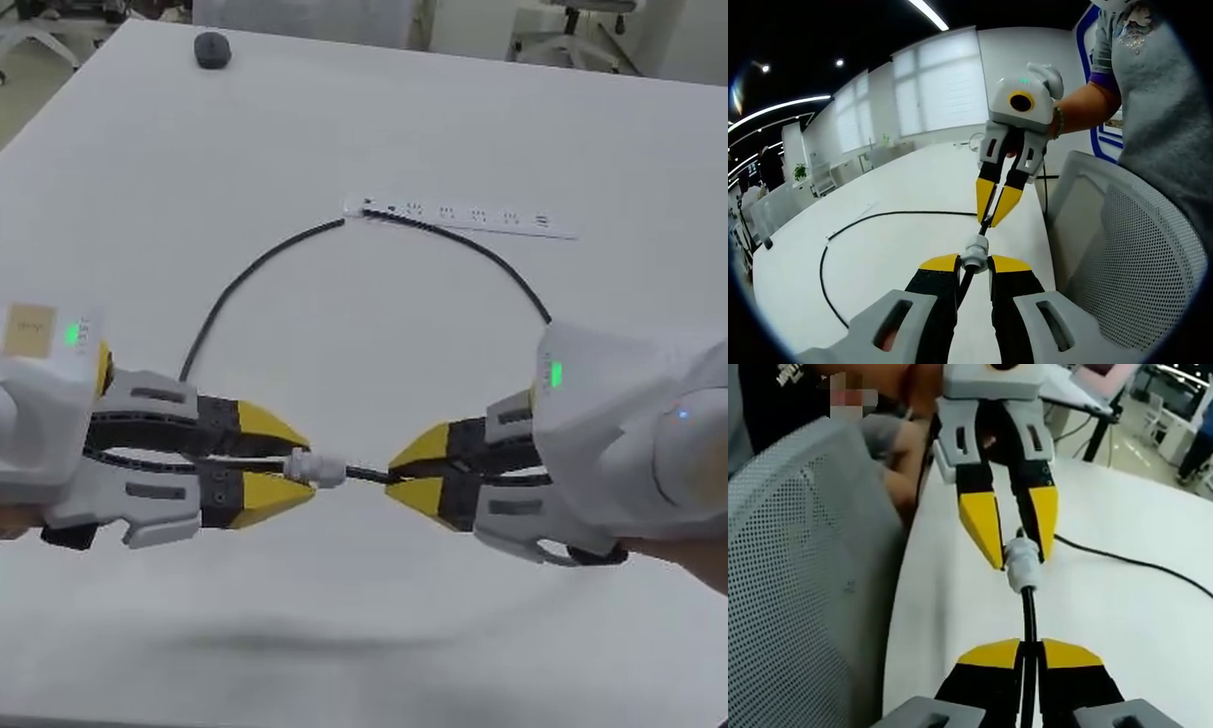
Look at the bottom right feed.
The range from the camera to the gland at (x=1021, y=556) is 152 mm.
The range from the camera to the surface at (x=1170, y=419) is 2700 mm.
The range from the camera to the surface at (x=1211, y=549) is 412 mm.
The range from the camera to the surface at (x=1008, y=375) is 160 mm.
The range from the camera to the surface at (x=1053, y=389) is 497 mm.
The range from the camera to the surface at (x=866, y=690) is 204 mm.
